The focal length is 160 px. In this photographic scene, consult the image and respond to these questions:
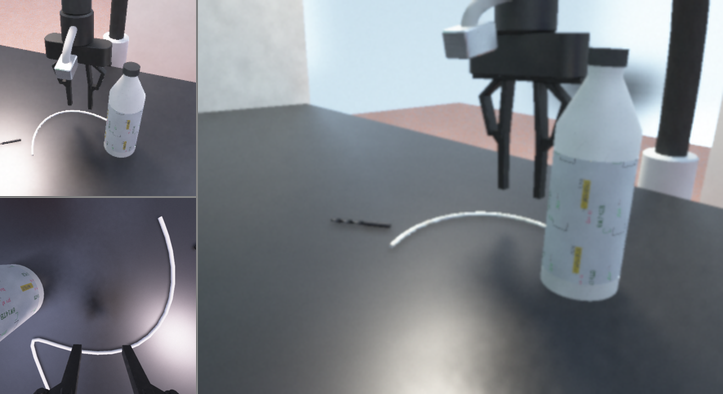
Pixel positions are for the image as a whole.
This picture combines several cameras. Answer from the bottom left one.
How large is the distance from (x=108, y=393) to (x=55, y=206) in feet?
0.81

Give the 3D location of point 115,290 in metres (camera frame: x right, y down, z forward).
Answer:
(0.020, -0.007, 0.190)

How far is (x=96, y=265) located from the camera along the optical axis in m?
0.18

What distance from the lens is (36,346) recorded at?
21.0 centimetres

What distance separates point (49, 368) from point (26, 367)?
32 millimetres

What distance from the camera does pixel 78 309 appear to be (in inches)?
7.74

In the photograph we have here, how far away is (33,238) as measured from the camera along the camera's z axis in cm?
17.9

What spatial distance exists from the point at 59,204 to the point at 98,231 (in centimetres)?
5.1

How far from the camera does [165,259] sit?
0.18m

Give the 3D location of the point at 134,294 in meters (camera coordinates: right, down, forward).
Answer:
(0.043, -0.002, 0.191)

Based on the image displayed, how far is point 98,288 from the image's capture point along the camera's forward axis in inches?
7.48

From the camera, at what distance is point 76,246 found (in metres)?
0.18

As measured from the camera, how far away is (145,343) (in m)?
0.20

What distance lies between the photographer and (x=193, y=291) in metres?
0.19

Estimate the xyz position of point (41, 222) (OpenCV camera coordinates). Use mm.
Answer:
(-63, -81, 175)

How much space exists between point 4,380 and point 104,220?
24.8 centimetres
